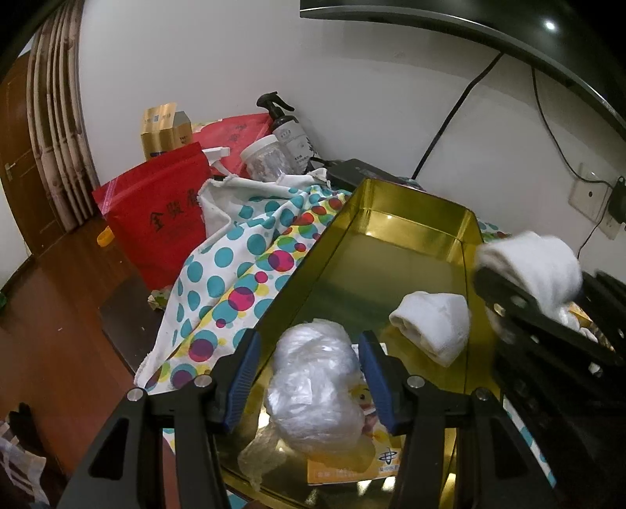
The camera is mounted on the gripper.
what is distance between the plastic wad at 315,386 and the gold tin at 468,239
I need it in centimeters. around 27.6 centimeters
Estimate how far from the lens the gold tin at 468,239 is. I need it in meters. around 0.258 meters
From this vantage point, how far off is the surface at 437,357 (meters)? around 0.151 meters
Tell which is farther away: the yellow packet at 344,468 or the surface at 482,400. the yellow packet at 344,468
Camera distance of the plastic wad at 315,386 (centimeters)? around 9.2 centimeters
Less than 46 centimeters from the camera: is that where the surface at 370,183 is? yes
